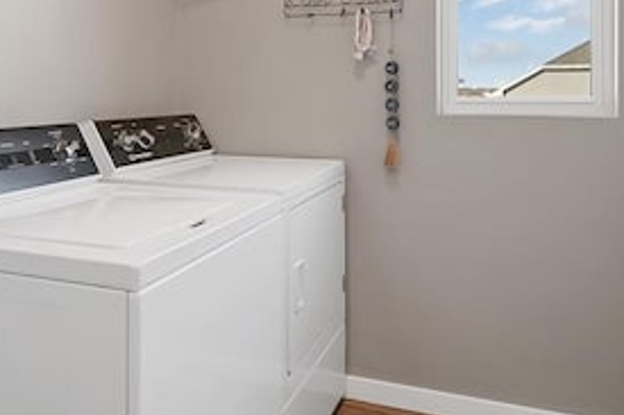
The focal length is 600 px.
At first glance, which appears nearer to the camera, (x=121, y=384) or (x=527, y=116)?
(x=121, y=384)

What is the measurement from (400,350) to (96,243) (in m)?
1.64

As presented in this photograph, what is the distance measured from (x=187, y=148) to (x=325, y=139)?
0.55m

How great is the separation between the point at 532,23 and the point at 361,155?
80 cm

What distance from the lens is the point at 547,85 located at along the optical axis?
223 cm

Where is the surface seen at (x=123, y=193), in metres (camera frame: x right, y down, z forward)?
(-0.51, -0.05, 1.62)

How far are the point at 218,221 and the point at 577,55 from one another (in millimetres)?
1567

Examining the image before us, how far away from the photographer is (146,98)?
2.34 metres

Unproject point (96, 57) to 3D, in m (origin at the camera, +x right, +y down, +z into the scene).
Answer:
(-0.77, -0.54, 2.04)

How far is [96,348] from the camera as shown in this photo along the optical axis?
3.37 ft

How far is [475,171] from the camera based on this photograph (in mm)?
2278

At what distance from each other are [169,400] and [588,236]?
5.41 feet

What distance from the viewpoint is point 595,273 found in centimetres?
222

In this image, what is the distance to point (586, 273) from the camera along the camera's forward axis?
88.0 inches

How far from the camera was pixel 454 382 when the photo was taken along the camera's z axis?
2439 millimetres

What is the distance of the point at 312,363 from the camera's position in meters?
2.08

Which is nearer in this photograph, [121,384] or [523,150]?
[121,384]

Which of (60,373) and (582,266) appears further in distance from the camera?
(582,266)

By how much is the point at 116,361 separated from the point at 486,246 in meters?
1.61

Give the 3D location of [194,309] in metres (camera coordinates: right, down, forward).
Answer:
(-0.22, 0.18, 1.17)

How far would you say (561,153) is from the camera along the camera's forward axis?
2186 mm
